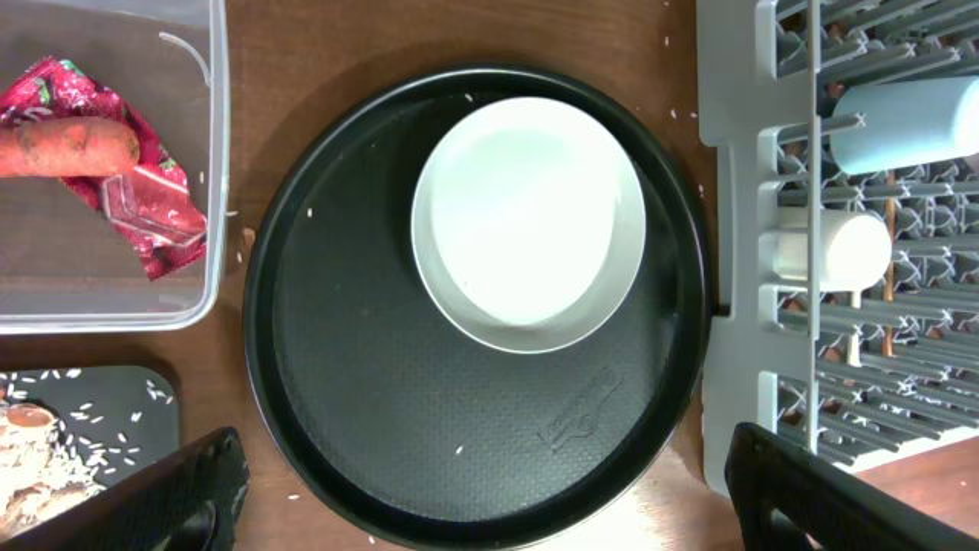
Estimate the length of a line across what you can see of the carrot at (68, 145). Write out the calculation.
Actual size ≈ 3.0 cm
Edge pixels: (68, 118), (69, 175)
Size in the image = √((69 - 68)² + (175 - 118)²) = 57 px
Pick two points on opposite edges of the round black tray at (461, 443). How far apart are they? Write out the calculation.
Actual size ≈ 35.9 cm
Edge pixels: (245, 306), (709, 306)
Size in the image = 709 - 245 = 464 px
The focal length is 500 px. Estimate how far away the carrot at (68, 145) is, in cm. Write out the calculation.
Distance from the camera = focal length · actual size / size in the image = 500 · 3.0 / 57 = 26.3 cm
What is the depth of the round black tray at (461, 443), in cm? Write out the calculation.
Distance from the camera = focal length · actual size / size in the image = 500 · 35.9 / 464 = 38.7 cm
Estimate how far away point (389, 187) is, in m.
0.35
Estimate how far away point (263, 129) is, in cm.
32.2
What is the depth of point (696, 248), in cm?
41.8
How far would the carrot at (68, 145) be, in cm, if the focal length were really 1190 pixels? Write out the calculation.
Distance from the camera = focal length · actual size / size in the image = 1190 · 3.0 / 57 = 62.6 cm
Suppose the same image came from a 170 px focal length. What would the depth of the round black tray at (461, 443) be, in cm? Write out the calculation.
Distance from the camera = focal length · actual size / size in the image = 170 · 35.9 / 464 = 13.2 cm
